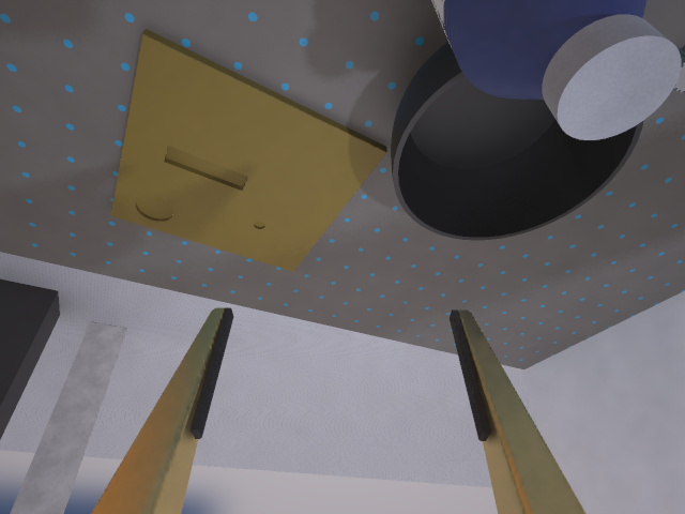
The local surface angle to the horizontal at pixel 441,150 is 0 deg.
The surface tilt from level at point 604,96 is 0 deg.
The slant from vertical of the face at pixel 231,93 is 90 deg.
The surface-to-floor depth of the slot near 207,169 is 0.005 meters.
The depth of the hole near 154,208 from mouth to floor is 0.003 meters.
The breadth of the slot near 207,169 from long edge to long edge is 0.018 meters.
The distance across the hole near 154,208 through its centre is 0.034 meters.
